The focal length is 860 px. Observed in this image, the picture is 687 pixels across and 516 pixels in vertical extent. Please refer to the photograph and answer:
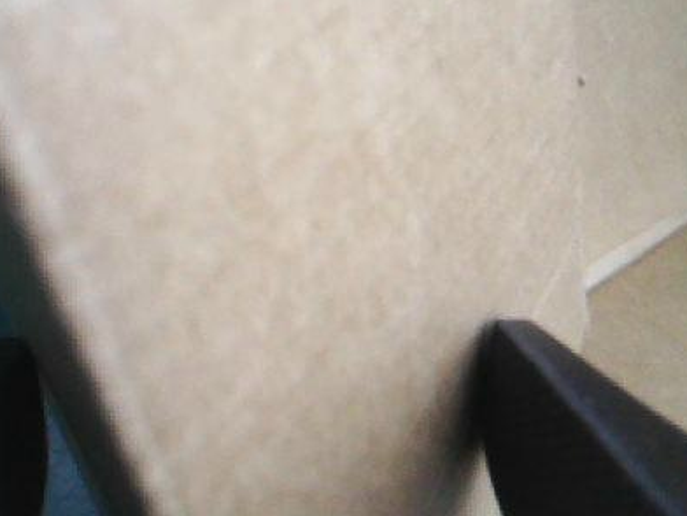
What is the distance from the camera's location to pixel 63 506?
239 mm

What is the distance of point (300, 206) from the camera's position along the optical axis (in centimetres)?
8.4

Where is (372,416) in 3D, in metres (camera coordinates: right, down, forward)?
(0.003, 0.018, 0.104)

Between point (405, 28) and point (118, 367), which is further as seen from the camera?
point (405, 28)

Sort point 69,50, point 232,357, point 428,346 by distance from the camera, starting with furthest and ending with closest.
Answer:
point 428,346 > point 232,357 > point 69,50

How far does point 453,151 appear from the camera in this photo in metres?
0.107

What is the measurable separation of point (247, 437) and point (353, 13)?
0.139ft

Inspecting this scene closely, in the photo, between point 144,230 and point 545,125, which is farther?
point 545,125

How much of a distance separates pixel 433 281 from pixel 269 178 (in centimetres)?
3.7

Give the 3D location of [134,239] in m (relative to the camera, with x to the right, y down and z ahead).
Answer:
(-0.016, -0.001, 0.067)

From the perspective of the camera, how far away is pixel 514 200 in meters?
0.125

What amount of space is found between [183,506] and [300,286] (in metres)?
0.023

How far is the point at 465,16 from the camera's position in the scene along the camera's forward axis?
10.2 centimetres

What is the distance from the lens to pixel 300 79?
0.260 ft

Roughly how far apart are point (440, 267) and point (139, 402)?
0.048m

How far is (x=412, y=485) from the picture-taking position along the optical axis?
116 mm

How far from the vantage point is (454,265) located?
113 millimetres

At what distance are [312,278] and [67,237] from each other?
0.031 m

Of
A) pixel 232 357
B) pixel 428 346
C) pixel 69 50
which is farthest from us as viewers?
pixel 428 346

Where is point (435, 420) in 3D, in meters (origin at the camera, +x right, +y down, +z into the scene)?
(0.012, 0.021, 0.118)

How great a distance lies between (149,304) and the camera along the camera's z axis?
0.070 meters

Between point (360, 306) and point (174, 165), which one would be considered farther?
point (360, 306)
